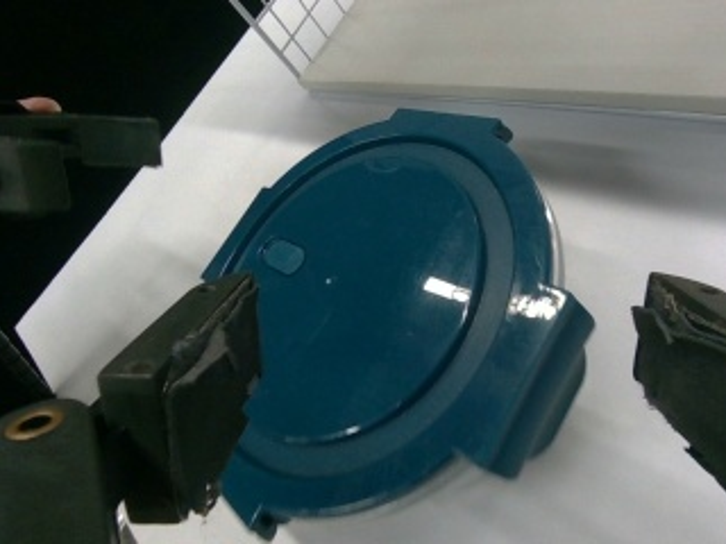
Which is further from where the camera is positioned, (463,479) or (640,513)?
(463,479)

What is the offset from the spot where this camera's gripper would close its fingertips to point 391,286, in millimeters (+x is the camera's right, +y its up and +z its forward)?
(-9, 2, 44)

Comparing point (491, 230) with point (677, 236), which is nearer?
point (491, 230)

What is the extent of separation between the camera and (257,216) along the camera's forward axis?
8.45 inches

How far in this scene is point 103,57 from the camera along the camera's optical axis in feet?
2.23

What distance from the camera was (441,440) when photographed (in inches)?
4.91

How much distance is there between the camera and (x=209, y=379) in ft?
0.25

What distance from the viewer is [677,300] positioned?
0.264 feet

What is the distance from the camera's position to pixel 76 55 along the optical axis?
66.4cm

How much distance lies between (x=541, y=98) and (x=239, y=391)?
0.22 metres

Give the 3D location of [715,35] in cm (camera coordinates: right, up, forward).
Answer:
(14.7, 9.9, 19.2)

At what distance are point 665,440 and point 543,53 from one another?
7.48 inches

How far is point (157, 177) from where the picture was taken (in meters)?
0.46

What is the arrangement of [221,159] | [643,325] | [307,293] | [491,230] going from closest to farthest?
1. [643,325]
2. [491,230]
3. [307,293]
4. [221,159]

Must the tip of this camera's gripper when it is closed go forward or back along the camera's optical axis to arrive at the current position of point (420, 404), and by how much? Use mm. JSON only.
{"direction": "forward", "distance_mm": 21}

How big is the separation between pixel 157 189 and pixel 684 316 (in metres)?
0.44

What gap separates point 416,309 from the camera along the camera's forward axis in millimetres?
146

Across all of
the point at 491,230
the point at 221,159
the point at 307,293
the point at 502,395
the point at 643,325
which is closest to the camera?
the point at 643,325

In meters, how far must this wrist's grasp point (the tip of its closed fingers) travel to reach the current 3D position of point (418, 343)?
0.03

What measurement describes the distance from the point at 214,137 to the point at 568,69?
0.31 m

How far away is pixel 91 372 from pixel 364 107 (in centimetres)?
26.5

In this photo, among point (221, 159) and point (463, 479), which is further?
point (221, 159)

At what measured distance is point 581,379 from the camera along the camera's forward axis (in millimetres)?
172

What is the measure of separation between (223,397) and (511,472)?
78 millimetres

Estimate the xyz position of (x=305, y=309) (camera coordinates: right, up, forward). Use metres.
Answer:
(-0.019, -0.013, 0.172)

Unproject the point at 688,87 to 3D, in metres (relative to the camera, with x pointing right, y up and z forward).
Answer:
(0.132, 0.075, 0.188)

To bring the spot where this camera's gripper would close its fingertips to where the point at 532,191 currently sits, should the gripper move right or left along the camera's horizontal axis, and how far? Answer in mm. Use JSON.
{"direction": "right", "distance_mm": 32}
